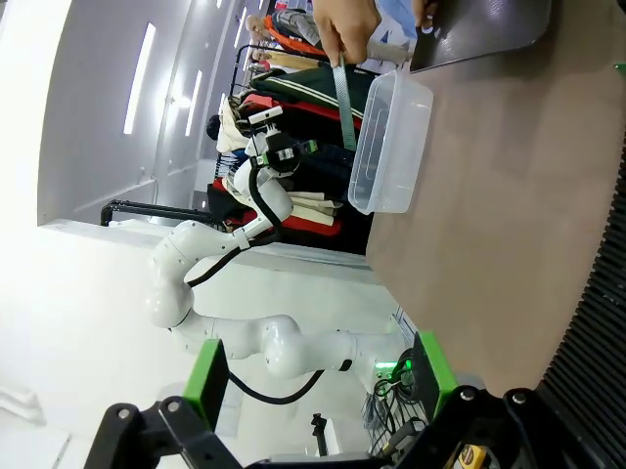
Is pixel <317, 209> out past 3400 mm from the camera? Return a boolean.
false
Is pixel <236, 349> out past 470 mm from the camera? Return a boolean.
true
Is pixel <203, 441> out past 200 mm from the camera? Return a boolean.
false
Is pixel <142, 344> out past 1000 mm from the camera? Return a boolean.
true
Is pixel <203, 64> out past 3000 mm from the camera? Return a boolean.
true
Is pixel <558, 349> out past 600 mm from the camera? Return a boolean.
false
